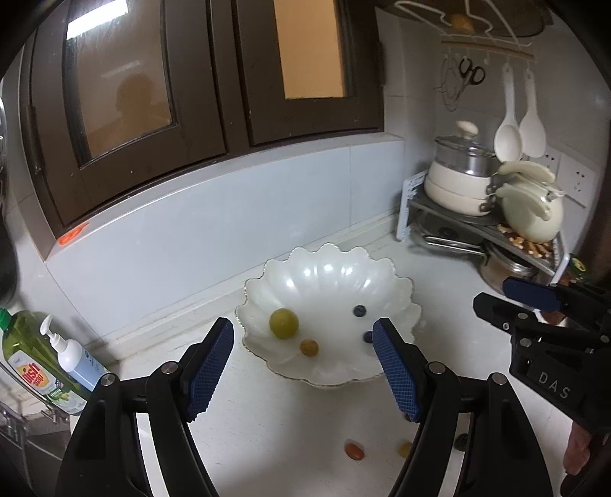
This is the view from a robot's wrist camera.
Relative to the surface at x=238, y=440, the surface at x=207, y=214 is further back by 3.7 inches.
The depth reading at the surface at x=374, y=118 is 18.9 inches.
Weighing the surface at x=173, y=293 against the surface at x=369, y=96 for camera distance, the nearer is the surface at x=173, y=293.
